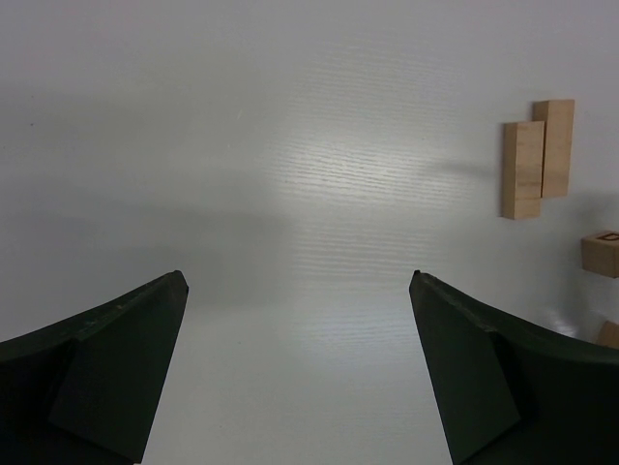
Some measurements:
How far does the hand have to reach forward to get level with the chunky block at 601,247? About 0.11 m.
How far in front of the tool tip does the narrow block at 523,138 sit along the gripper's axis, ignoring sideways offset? About 0.16 m.
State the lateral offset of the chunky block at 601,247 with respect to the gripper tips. Right by 0.25 m.
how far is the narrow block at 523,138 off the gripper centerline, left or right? Right by 0.17 m.
